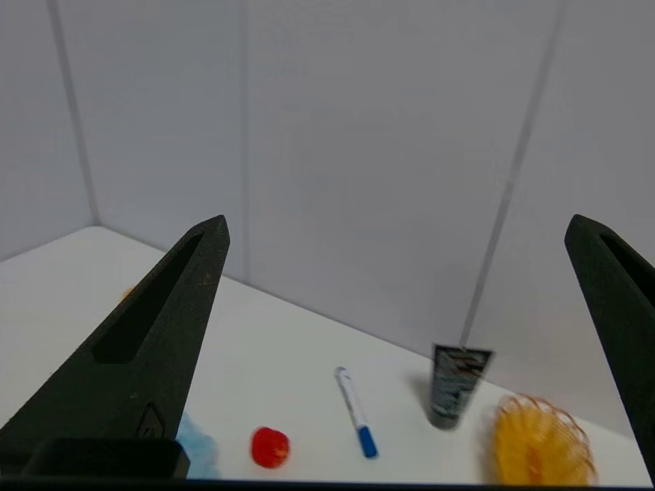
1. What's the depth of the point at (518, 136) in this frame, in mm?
approx. 501 mm
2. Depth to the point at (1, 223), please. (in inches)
approx. 32.7 in
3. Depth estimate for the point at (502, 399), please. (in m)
approx. 0.631 m
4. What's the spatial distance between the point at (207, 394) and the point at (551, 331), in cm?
approx. 47.8 cm
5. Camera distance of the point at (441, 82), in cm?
approx. 51.8 cm
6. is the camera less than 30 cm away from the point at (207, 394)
no
